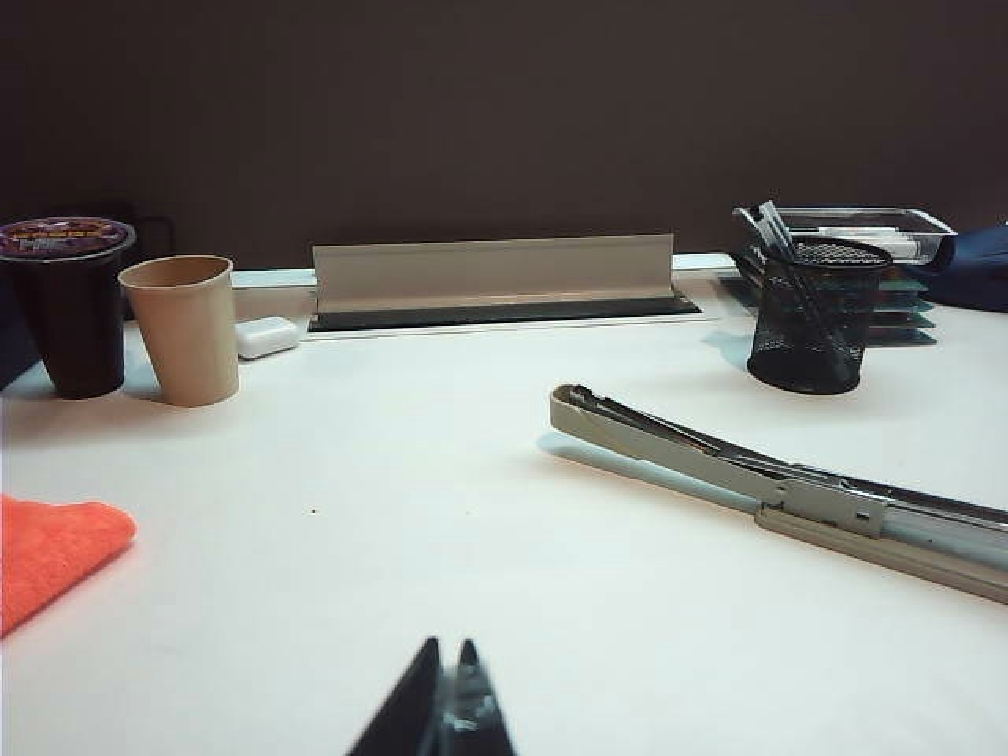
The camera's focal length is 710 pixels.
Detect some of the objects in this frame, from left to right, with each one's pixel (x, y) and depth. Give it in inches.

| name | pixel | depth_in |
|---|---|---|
| orange cloth | [48, 550] | 13.4 |
| black plastic cup | [62, 271] | 19.2 |
| brown paper cup | [183, 306] | 19.4 |
| black mesh pen holder | [816, 309] | 20.4 |
| clear plastic tray | [912, 237] | 25.9 |

